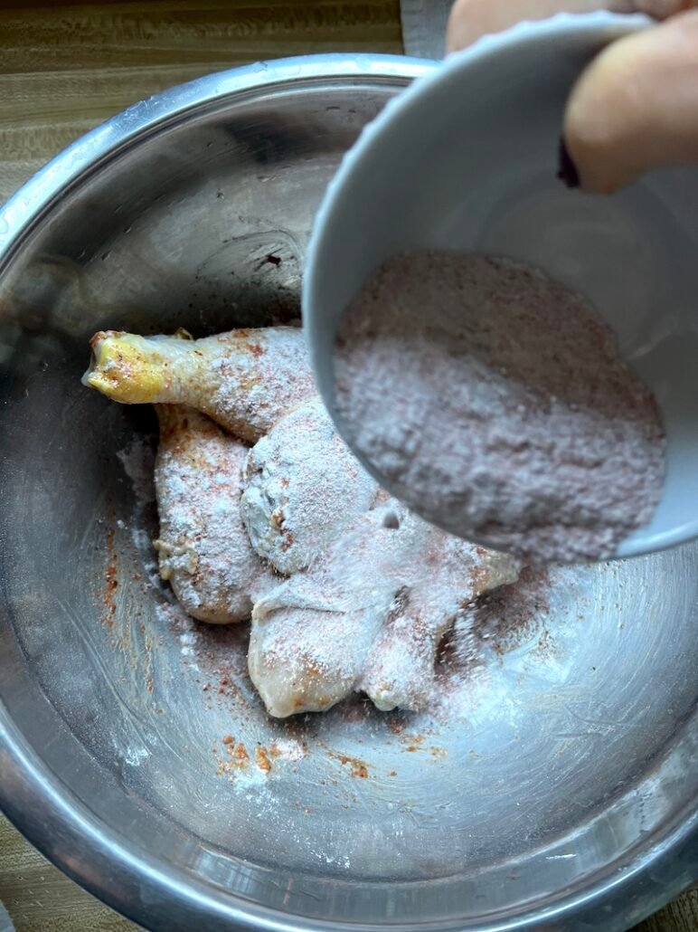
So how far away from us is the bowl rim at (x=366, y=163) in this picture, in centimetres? Approx. 25.1 centimeters
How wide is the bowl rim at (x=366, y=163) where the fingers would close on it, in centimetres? Approx. 10.0 centimeters
